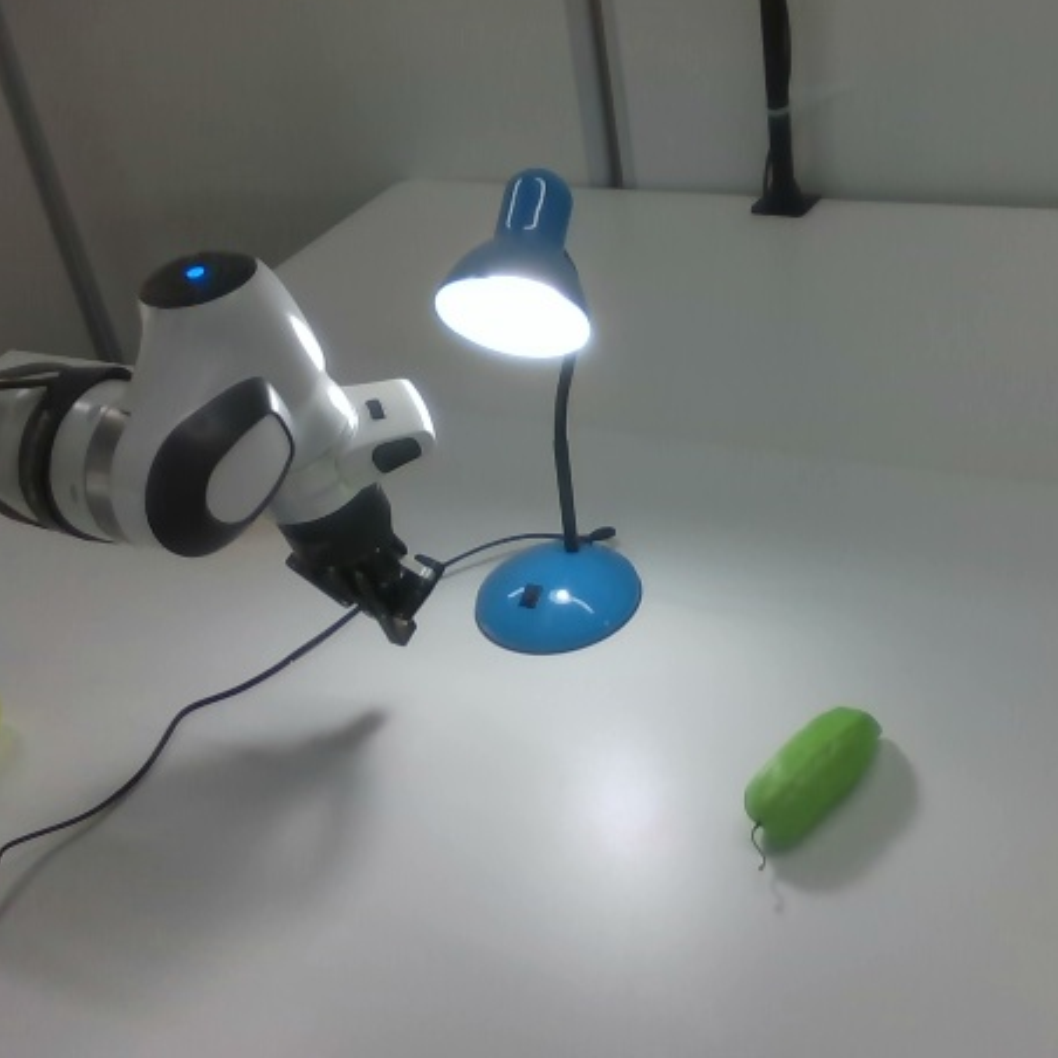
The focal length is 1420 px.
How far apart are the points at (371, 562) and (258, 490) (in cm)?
17.6
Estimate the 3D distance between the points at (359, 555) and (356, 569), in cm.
3.1
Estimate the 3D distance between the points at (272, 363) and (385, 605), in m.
0.248
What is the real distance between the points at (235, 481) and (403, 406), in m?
0.159
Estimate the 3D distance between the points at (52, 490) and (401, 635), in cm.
32.0
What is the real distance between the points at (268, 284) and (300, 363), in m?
0.053
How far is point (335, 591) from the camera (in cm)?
105.0
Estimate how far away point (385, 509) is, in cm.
97.9
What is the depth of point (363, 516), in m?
0.957
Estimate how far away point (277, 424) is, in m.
0.836
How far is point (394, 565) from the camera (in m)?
0.990
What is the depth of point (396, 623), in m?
1.062
